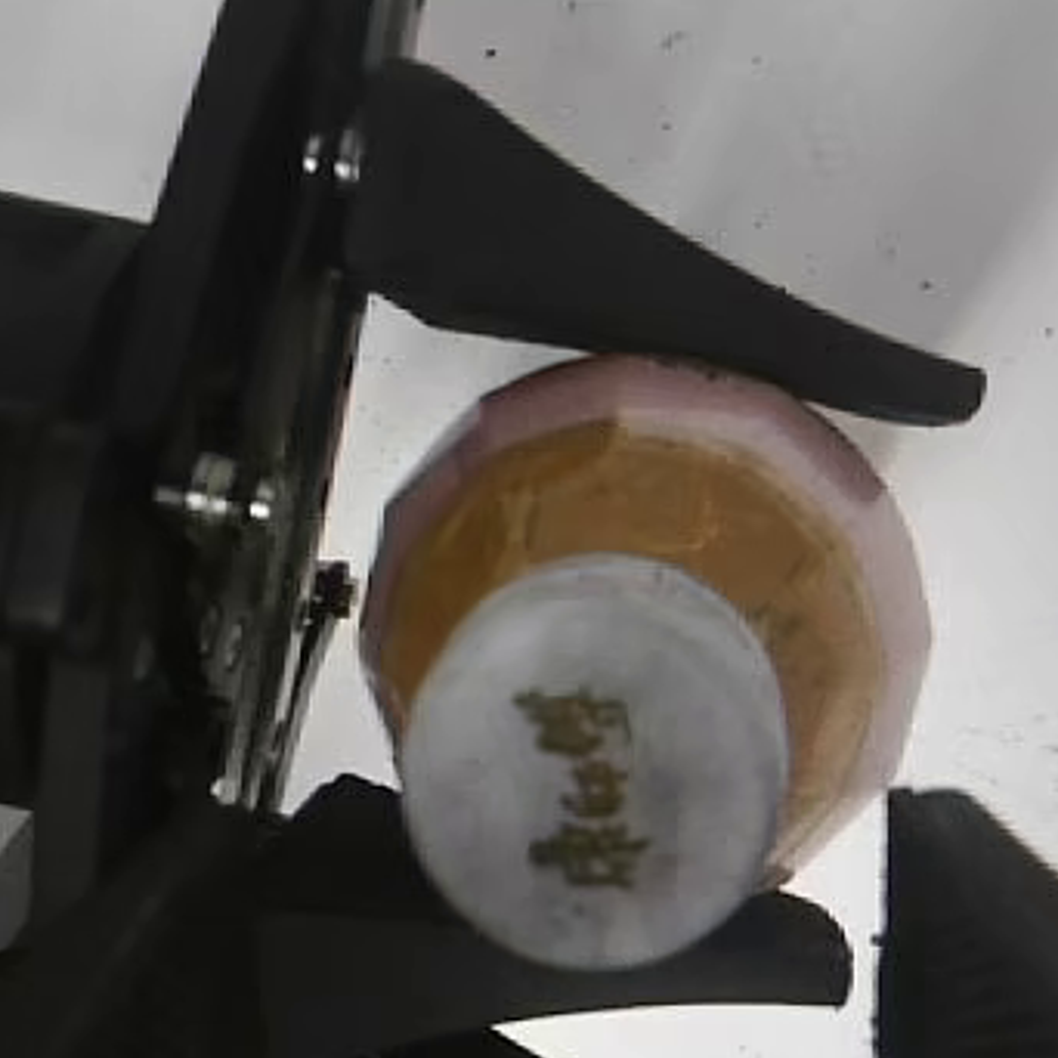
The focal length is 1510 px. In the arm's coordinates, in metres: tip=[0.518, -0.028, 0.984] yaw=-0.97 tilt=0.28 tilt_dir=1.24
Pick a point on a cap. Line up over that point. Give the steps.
Cap: pixel (586, 765)
Going straight down, the gripper lands at: (570, 910)
Error right in the image ≈ 0.003 m
Error up in the image ≈ 0.015 m
Image right, in the arm's axes = (cos(yaw), sin(yaw)) = (cos(-0.97), sin(-0.97)) = (0.565, -0.825)
Image up, in the arm's axes = (-sin(yaw), cos(yaw)) = (0.825, 0.565)
Move = error right · image right + error up · image up = 0.003 · (0.565, -0.825) + 0.015 · (0.825, 0.565) = (0.014, 0.006) m
Target = tip + move = (0.518, -0.028) + (0.014, 0.006) = (0.532, -0.022) m
Distance to move = √(0.014² + 0.006²) = 0.015 m
Lined up to begin with (within 0.02 m)? 0.015 < 0.02, so yes
